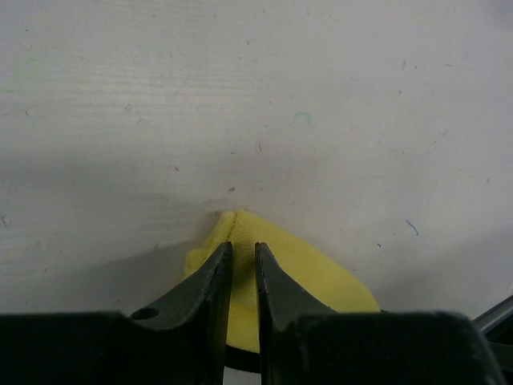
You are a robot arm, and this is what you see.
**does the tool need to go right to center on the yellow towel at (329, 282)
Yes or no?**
Yes.

